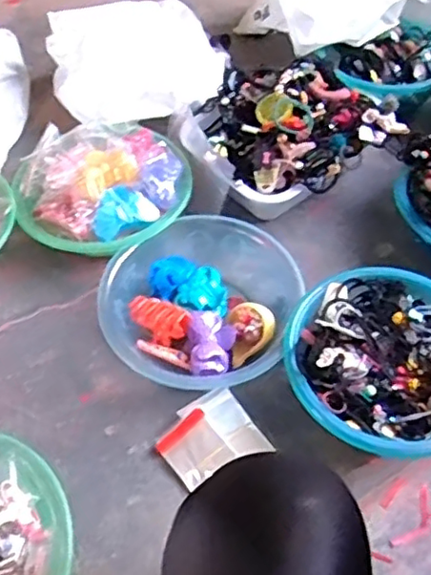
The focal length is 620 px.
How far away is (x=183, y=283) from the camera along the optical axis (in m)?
0.78

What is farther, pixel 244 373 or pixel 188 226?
pixel 188 226

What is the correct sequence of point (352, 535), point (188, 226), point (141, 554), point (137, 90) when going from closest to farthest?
1. point (352, 535)
2. point (141, 554)
3. point (188, 226)
4. point (137, 90)

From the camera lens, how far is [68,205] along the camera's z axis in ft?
2.62

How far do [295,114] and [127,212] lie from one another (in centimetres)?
27.5

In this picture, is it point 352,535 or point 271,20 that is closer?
point 352,535

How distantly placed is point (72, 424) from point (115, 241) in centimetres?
22.9

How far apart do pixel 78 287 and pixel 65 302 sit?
0.03 meters

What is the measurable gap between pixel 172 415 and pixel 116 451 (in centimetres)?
7.2

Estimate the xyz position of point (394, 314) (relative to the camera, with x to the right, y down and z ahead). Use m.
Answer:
(0.202, 0.030, 0.699)

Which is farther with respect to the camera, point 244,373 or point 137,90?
point 137,90

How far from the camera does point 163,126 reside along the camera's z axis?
95.8 cm

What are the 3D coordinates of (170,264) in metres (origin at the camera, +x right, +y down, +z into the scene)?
(-0.057, -0.030, 0.776)

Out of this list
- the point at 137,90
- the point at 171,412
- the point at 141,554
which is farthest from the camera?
the point at 137,90

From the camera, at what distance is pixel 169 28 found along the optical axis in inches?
41.17

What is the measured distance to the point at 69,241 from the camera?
2.552 feet

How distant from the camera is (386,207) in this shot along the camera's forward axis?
2.778 feet

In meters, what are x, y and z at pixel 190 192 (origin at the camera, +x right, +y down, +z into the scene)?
(-0.034, -0.129, 0.834)

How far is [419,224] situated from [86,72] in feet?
1.92

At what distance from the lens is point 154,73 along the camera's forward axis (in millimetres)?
1009

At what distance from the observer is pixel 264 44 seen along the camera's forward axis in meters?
1.15

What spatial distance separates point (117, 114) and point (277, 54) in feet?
1.18

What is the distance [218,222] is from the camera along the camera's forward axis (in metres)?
0.81
